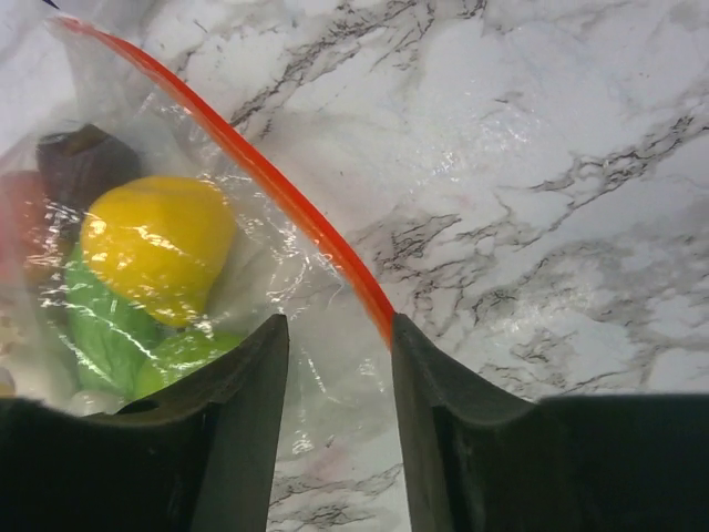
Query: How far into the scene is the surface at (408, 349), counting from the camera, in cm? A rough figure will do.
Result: About 11 cm.
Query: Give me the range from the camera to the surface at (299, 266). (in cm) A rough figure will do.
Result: About 26 cm.
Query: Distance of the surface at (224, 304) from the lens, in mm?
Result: About 236 mm.
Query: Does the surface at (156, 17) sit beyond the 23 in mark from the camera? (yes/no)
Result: No.
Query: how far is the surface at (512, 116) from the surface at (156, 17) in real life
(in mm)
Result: About 214 mm.
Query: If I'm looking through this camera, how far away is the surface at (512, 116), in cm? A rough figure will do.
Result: About 23 cm.
